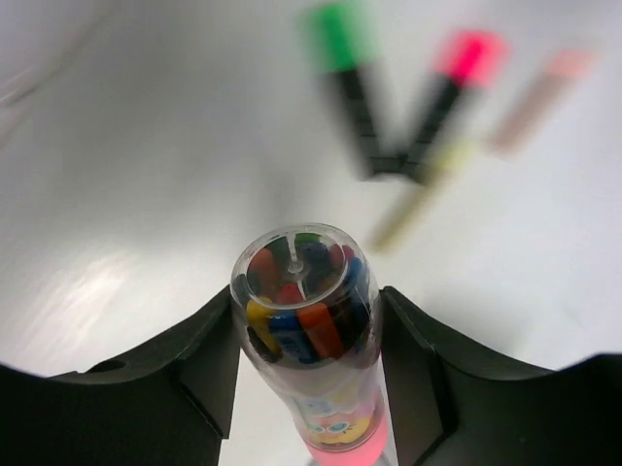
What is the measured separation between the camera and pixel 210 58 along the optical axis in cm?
19.3

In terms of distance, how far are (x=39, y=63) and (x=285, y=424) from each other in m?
0.27

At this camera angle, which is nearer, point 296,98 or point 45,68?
point 45,68

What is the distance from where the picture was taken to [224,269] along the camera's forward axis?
232 millimetres

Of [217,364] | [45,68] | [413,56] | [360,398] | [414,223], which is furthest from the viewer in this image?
[414,223]

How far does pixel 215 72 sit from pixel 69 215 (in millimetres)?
103

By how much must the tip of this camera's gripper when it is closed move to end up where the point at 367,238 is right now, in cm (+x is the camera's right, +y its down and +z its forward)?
(3.8, -2.1, 12.0)

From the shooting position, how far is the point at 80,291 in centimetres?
20.2

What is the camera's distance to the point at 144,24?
0.18 meters

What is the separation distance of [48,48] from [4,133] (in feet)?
0.14

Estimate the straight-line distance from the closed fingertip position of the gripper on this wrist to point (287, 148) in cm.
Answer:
10.7

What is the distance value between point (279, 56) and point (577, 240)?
1.115ft

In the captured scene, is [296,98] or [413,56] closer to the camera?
[296,98]

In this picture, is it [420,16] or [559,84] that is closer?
[420,16]

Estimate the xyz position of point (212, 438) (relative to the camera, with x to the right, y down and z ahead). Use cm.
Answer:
(-2.8, 5.2, 9.9)

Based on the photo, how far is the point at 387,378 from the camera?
130 millimetres

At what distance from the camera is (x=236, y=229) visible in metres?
0.23

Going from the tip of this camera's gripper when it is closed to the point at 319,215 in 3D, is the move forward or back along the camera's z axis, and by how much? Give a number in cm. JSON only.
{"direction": "forward", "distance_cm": 9.9}

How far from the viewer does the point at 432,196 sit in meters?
0.28

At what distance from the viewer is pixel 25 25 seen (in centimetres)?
15.7

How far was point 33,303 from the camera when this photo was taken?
19.5cm

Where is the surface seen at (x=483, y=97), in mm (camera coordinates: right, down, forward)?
(119, -101, 272)

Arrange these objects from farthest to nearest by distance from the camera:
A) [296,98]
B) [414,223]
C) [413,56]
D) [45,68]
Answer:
[414,223]
[413,56]
[296,98]
[45,68]

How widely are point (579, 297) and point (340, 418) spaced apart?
38.0 cm

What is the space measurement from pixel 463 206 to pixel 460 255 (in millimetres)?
43

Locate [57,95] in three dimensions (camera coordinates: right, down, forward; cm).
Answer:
(-11.9, -6.5, 17.2)

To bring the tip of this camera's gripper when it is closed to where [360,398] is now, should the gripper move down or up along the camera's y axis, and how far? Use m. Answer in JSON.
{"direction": "down", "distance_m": 0.038}
